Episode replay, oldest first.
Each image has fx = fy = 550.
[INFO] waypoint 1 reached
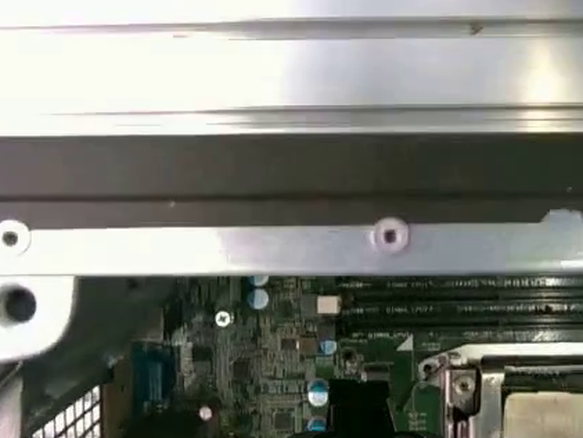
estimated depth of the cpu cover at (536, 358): 8.5 inches
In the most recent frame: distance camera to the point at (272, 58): 9.8 inches
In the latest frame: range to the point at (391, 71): 9.7 inches
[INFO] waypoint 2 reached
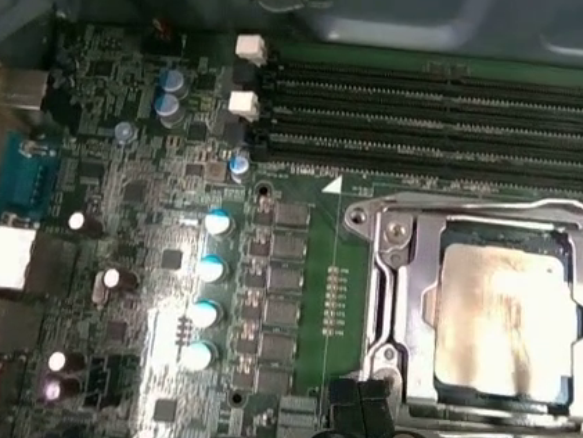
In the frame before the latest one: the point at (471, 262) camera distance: 2.8 inches
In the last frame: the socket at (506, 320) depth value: 6.5 inches
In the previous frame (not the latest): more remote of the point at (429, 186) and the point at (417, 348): the point at (417, 348)
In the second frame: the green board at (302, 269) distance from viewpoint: 7.0 inches
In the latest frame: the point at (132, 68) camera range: 7.7 inches
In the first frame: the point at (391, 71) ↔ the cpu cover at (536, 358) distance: 5.4 inches
